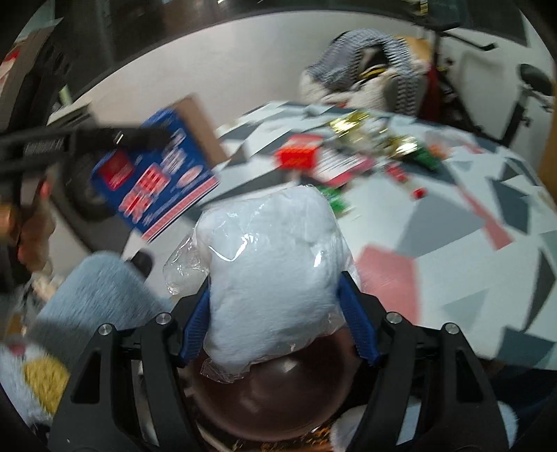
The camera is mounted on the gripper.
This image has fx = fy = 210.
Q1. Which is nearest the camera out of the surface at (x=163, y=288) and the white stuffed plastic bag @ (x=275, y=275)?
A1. The white stuffed plastic bag @ (x=275, y=275)

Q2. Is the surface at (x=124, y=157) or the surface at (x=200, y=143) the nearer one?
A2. The surface at (x=124, y=157)

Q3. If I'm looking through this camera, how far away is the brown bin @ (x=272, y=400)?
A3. Around 117 millimetres

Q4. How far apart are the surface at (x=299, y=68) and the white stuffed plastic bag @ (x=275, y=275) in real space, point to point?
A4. Around 1299 millimetres

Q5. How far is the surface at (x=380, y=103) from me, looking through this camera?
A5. Around 616 millimetres

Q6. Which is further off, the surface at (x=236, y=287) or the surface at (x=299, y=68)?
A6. The surface at (x=299, y=68)

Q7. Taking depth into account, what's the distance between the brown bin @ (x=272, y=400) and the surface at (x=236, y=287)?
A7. Around 104 millimetres

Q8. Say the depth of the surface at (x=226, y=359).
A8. Around 86 millimetres

